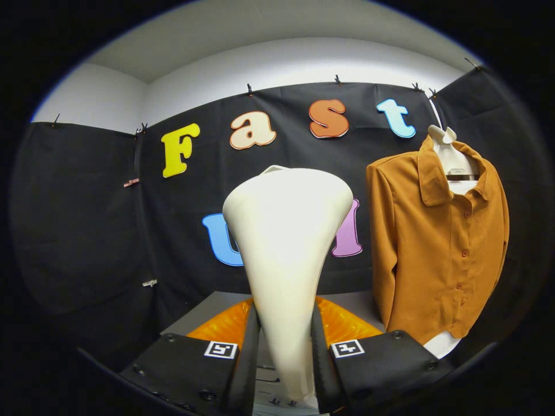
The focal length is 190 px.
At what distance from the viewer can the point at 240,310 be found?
111 millimetres

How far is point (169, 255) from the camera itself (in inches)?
38.10

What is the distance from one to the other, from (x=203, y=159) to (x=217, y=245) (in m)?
0.52

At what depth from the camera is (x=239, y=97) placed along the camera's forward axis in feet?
2.91

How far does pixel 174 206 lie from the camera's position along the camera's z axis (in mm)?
949

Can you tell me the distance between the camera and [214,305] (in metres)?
0.50

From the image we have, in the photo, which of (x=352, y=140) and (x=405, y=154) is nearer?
(x=405, y=154)

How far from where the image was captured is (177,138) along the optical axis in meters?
0.93

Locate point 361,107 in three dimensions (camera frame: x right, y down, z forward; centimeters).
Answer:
(43.3, -61.9, 79.9)

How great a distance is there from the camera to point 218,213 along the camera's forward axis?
3.000 ft

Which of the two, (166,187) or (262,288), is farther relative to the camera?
(166,187)

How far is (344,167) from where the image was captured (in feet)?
2.71

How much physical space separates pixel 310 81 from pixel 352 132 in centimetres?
45.3

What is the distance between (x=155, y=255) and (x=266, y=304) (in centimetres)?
118.8

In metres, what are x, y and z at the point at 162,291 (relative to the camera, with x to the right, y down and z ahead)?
(-0.785, 0.631, 0.984)

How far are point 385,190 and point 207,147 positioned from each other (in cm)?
89.4

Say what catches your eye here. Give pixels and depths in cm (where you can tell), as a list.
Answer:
- rust-orange shirt (440, 242): 27.1 cm
- black cloth wall (84, 231)
- grey tabletop (211, 309): 48.0 cm
- white hanger (451, 156)

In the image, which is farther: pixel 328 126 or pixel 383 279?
pixel 328 126
